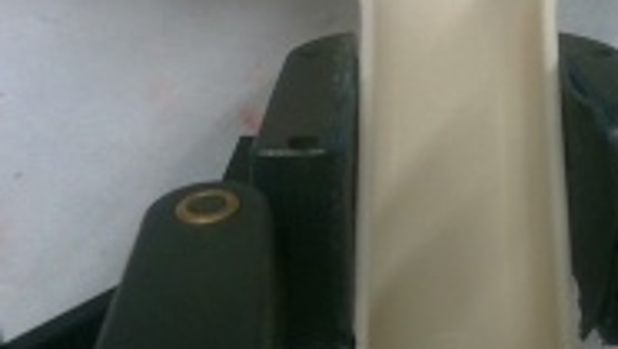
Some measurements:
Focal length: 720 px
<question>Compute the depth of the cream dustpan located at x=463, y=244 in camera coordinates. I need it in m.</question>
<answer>~0.095m</answer>
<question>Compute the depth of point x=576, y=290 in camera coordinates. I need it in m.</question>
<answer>~0.088m</answer>
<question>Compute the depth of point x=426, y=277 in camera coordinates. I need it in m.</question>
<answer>~0.095m</answer>
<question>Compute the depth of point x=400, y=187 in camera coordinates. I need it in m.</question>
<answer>~0.097m</answer>
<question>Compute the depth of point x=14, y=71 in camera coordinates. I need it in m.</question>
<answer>~0.118m</answer>
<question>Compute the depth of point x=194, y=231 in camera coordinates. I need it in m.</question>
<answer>~0.065m</answer>
